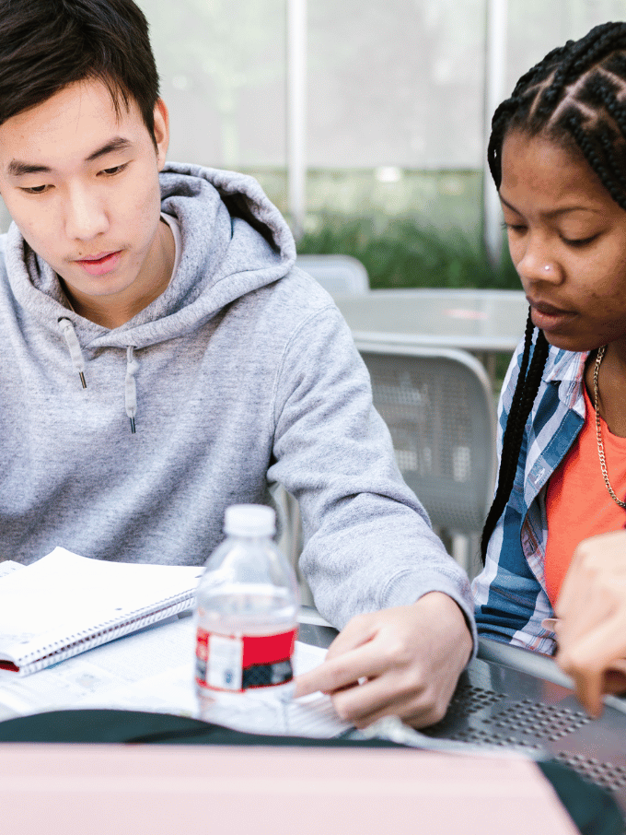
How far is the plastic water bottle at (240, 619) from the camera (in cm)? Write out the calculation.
Edge pixels: (254, 504), (239, 729)
Physical size ≈ 17.7 cm
Apparent size = √((254 - 239)² + (729 - 504)²) = 225 px
Focal length ≈ 1200 px
Depth = focal length · physical size / apparent size = 1200 · 17.7 / 225 = 94.4 cm
